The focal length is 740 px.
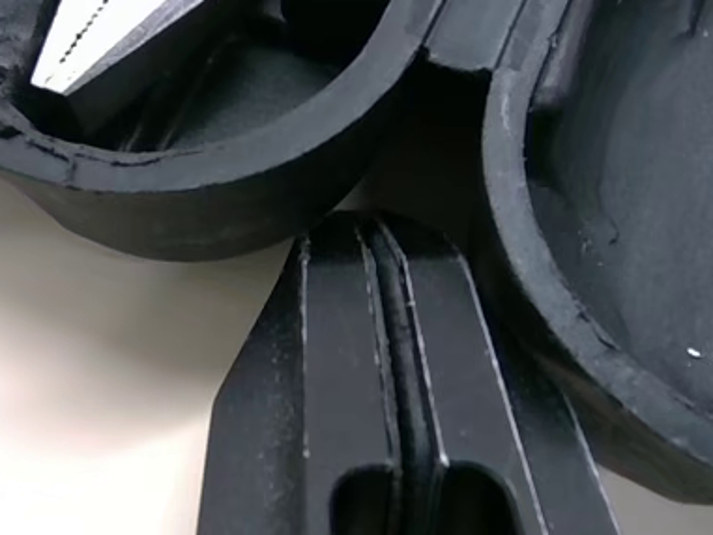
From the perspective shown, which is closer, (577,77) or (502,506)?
(502,506)

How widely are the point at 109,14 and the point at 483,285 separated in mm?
50

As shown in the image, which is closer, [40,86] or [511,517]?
[511,517]

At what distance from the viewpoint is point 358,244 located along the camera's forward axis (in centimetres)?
7.7

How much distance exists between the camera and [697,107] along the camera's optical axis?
0.338 feet

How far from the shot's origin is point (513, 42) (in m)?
0.07

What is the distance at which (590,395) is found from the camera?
0.213 ft

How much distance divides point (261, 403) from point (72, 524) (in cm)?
4.0

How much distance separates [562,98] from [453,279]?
0.071ft

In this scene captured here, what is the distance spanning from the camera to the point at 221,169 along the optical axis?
0.07 metres

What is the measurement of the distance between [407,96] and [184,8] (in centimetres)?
2.8

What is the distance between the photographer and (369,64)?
0.07 m

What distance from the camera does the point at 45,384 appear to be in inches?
3.59

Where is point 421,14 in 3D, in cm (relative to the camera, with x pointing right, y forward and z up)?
(0.7, 7.5, 2.6)

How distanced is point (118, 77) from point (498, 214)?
45 millimetres

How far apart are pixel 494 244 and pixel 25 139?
45 mm

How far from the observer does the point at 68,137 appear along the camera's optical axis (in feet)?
0.27

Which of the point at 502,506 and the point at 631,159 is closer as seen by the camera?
the point at 502,506

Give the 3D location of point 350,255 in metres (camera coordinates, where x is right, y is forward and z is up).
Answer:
(-0.001, 0.075, 0.001)

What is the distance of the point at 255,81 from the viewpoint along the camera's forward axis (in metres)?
0.09

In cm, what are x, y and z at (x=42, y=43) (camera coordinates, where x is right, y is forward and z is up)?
(-3.5, 8.0, 2.5)
